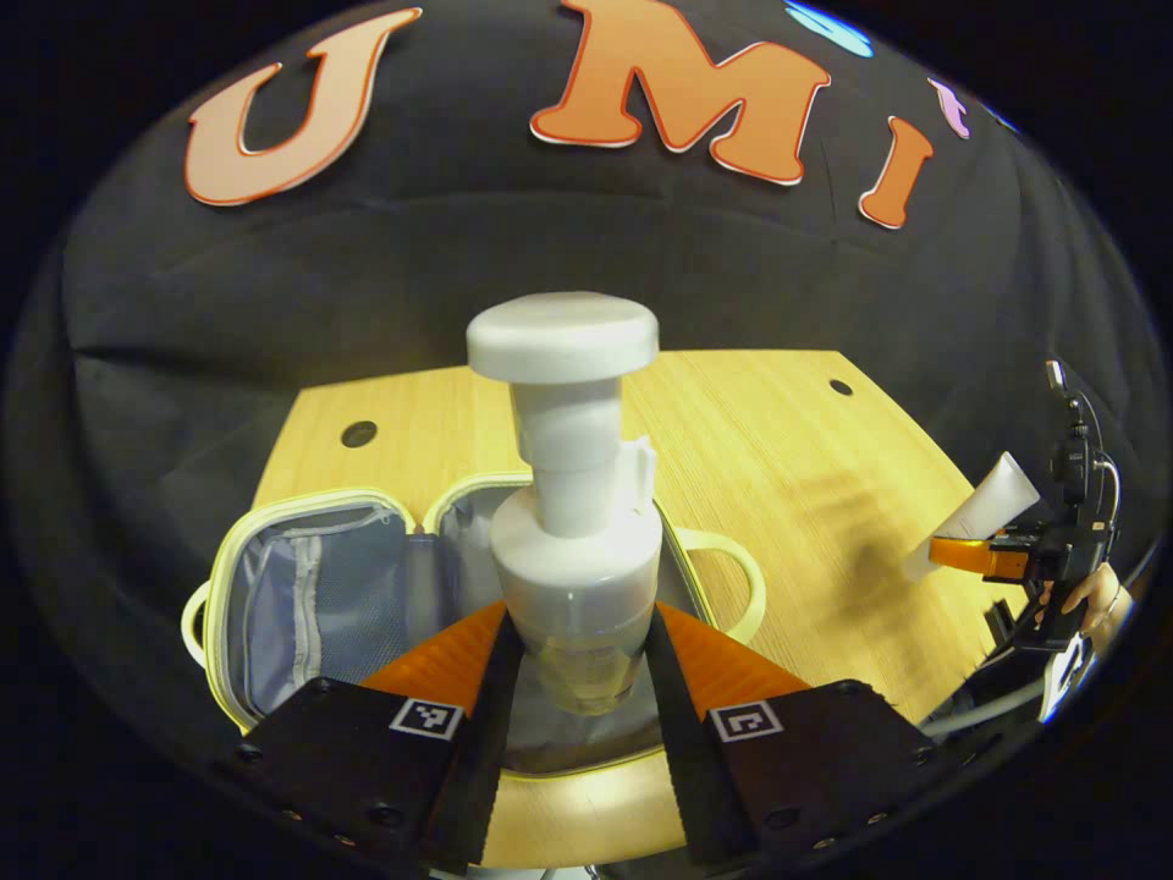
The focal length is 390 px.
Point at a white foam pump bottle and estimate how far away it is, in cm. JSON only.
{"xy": [555, 344], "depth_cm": 6.3}
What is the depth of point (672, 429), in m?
0.563
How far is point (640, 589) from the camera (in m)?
0.098
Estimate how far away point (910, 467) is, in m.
0.538
